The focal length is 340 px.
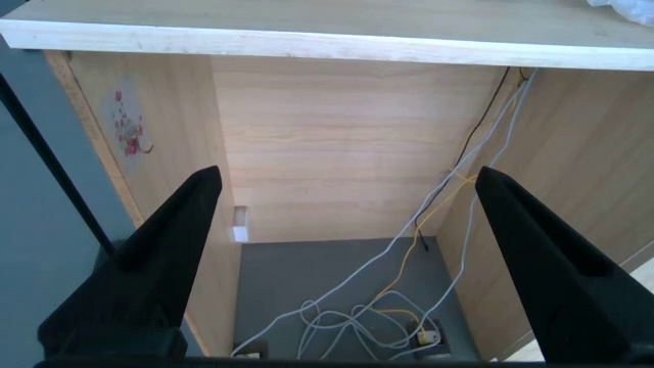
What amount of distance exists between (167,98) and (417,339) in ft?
3.221

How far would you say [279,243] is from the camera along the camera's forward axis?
1247 mm

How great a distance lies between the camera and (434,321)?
1.129 metres

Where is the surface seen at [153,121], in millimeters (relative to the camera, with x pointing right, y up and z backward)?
(-200, 92, -406)

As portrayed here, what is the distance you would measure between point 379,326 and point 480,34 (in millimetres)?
997

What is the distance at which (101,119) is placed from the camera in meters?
0.284

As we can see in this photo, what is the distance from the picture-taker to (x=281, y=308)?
110.4cm

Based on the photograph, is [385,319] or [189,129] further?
[385,319]

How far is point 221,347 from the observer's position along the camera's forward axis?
0.865m

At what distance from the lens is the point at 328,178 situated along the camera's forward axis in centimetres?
104.9

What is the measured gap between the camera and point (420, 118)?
0.923 meters

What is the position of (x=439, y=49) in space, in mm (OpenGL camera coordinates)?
(80, 106, -244)

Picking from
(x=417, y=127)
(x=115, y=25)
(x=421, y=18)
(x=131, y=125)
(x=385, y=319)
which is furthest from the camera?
(x=385, y=319)

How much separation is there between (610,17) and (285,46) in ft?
0.920

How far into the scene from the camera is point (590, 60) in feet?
0.861

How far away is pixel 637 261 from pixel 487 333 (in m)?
0.518

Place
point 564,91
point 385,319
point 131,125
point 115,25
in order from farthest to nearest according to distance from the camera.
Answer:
point 385,319
point 564,91
point 131,125
point 115,25

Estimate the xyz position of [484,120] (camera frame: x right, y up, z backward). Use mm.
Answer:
(425, 214, -930)

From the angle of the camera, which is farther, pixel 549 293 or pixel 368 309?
pixel 368 309

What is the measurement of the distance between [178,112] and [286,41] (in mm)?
334

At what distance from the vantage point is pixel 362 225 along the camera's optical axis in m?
1.239

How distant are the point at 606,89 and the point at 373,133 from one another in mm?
492

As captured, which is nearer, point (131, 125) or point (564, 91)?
point (131, 125)
